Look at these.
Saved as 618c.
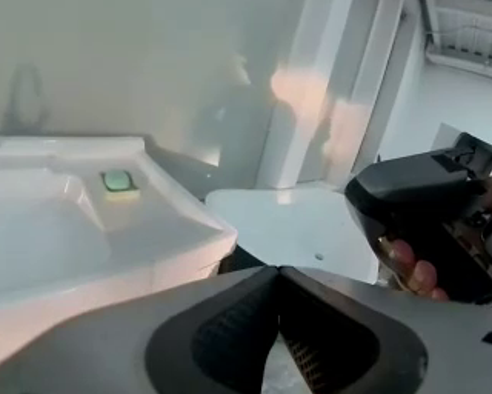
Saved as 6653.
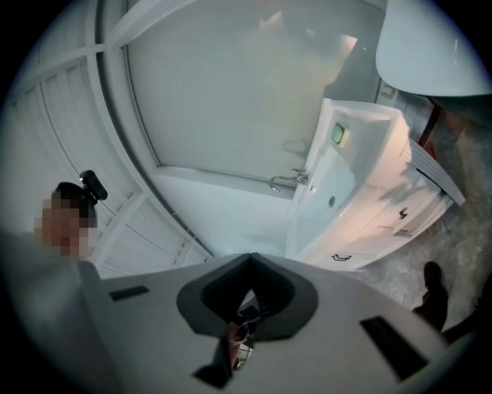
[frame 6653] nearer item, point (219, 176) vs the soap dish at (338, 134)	The soap dish at (338, 134)
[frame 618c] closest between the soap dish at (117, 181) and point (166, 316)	Point (166, 316)
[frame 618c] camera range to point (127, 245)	38 cm
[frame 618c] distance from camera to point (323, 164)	206 cm
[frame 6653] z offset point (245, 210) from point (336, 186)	69 cm
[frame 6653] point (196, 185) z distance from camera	120 cm
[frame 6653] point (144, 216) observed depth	156 cm
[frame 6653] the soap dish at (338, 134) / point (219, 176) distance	104 cm
